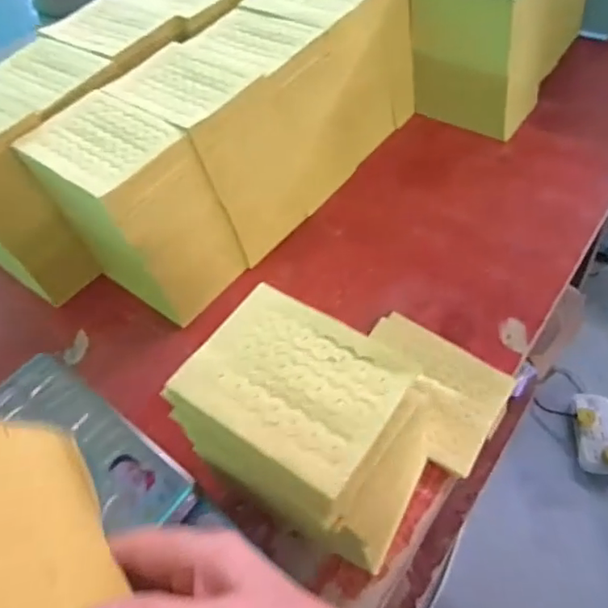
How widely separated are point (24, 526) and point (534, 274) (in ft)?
1.918

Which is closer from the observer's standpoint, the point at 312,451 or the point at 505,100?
the point at 312,451

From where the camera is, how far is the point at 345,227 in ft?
2.386

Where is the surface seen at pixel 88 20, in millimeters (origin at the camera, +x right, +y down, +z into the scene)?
(-293, -392, 742)

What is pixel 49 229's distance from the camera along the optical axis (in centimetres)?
66.5

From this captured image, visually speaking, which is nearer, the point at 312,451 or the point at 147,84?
the point at 312,451

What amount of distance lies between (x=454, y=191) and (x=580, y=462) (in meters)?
0.960

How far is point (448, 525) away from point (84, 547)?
84.0cm

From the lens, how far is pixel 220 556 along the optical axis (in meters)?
0.276

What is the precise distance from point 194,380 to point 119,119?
33.0cm

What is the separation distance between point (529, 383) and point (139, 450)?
2.745ft

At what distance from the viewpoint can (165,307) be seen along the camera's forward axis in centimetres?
66.8

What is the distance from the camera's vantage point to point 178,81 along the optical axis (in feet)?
2.053

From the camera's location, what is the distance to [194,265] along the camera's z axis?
658mm

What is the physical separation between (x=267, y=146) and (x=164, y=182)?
149 mm

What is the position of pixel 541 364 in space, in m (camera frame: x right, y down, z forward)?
(0.420, 0.103, 0.936)

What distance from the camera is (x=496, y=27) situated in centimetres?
68.2

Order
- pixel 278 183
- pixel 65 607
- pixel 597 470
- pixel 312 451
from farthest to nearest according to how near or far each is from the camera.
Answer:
pixel 597 470, pixel 278 183, pixel 312 451, pixel 65 607

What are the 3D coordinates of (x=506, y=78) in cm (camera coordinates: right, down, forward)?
(28.6, -31.9, 72.4)

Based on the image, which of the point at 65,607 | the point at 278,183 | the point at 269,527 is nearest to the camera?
the point at 65,607

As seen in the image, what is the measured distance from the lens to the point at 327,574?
500mm

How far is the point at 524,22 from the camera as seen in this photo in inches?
26.57
